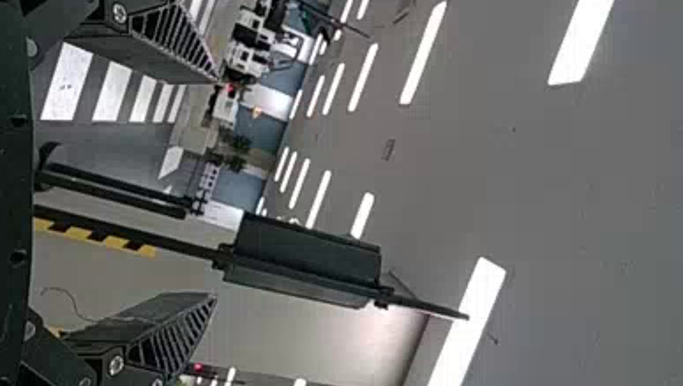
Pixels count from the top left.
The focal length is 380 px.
Do you think pixel x=502, y=57 or pixel x=76, y=296 is closer to the camera? Tell me briefly. pixel x=76, y=296
Do you think pixel x=586, y=238 or pixel x=161, y=284 is closer to the camera? Tell me briefly. pixel x=586, y=238
Do you think pixel x=369, y=136 or pixel x=352, y=131 is closer to the camera? Tell me briefly. pixel x=369, y=136
Could you estimate how far pixel x=555, y=117 is from the camera? In feet, please. Tell me briefly. 7.3 ft from the camera.
